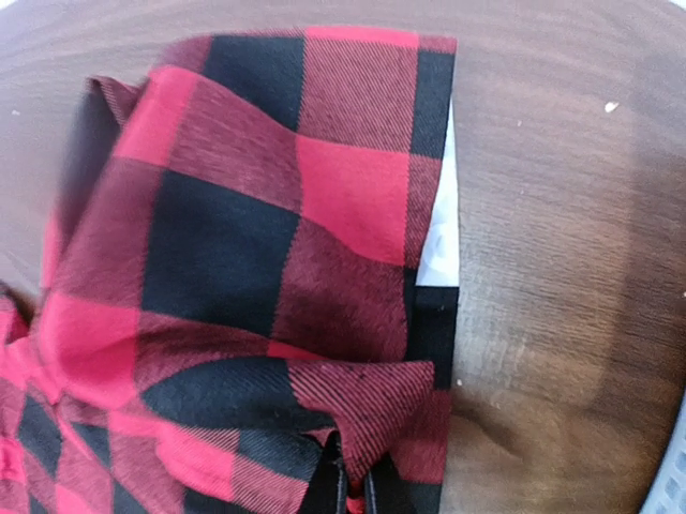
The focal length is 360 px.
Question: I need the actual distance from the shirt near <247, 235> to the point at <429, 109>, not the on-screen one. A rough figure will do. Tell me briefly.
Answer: About 8 cm, straight-line.

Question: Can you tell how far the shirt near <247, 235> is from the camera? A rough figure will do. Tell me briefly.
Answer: Depth: 12 cm.

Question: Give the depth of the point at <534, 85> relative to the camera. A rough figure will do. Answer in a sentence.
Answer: Its depth is about 12 cm.

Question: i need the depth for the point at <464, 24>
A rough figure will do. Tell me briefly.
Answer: Around 13 cm.

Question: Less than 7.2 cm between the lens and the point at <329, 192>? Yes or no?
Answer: no

